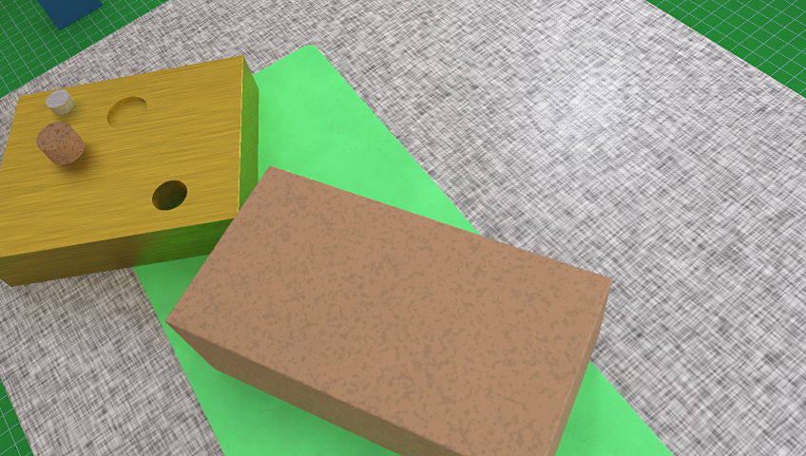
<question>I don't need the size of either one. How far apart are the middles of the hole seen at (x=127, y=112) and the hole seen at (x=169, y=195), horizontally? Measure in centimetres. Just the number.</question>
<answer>10.9</answer>
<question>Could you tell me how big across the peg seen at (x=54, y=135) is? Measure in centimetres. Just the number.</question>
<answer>3.1</answer>
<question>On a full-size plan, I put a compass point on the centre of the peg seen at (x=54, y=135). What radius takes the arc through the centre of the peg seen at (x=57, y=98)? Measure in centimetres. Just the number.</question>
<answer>5.6</answer>
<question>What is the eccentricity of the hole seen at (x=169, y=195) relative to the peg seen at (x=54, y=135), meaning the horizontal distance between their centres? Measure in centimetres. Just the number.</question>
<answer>11.7</answer>
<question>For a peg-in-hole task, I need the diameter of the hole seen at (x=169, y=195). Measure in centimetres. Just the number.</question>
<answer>2.9</answer>
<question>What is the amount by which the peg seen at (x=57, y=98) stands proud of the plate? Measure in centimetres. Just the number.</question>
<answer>1.0</answer>
